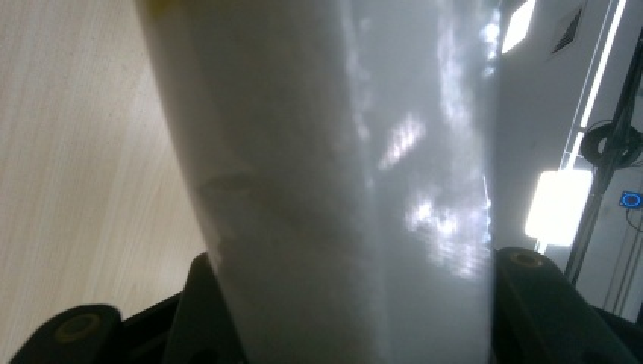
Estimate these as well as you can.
- pixel (x=543, y=76) distance to camera (cm): 136
- viewer distance to pixel (x=542, y=82) (cm): 136
- measured depth of pixel (x=549, y=128) (cm): 136
- distance from camera to pixel (x=513, y=134) (cm): 140
- pixel (x=551, y=103) camera distance (cm): 135
- estimated depth of pixel (x=531, y=70) (cm): 137
